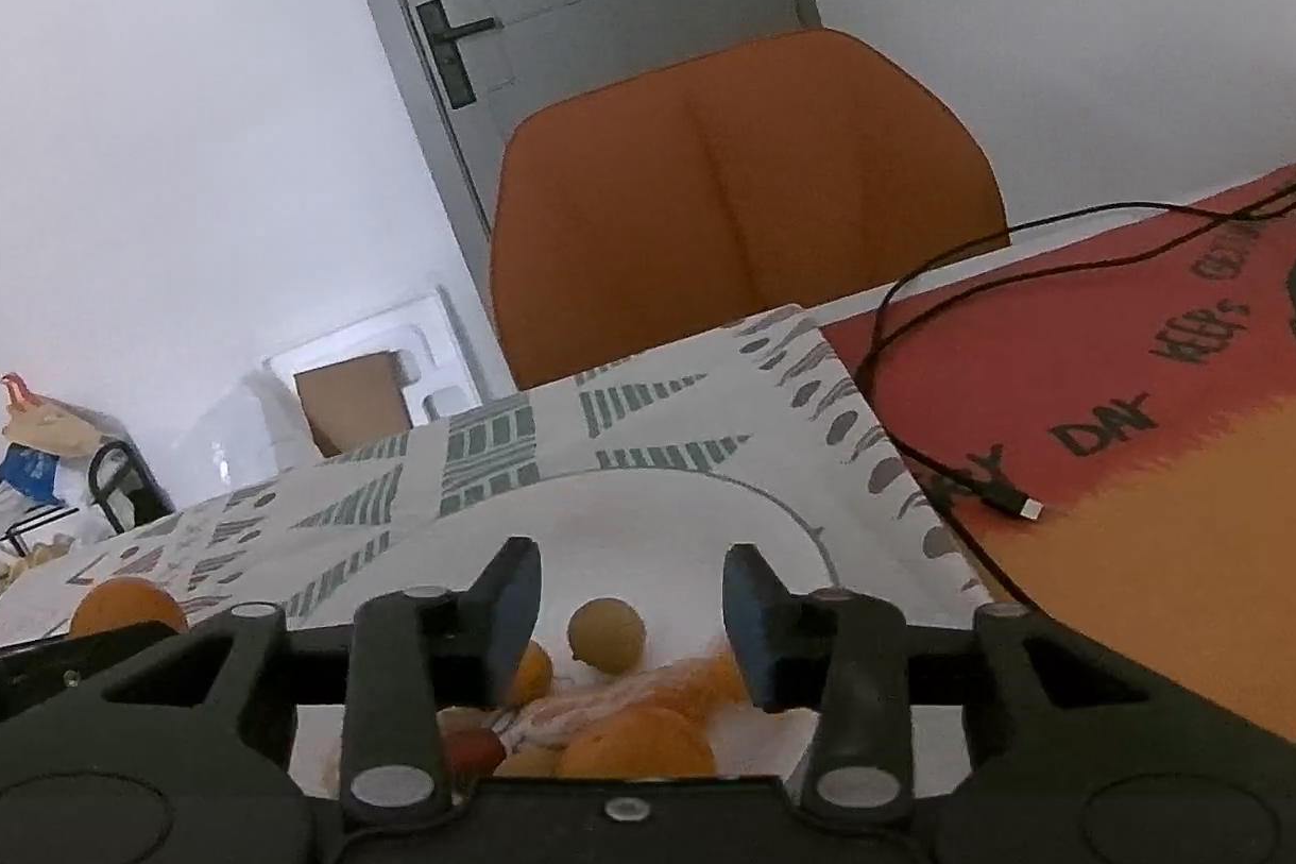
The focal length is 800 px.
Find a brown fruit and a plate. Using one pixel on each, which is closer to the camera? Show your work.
Brown fruit: pixel (607, 631), depth: about 24.5 cm
Plate: pixel (691, 505), depth: about 28.1 cm
Compare the depths: 24.5 < 28.1
Closer: brown fruit
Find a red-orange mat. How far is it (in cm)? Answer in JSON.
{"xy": [1188, 433], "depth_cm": 26.6}
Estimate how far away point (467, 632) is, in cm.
9.4
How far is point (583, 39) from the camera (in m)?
1.500
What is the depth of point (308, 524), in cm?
42.6
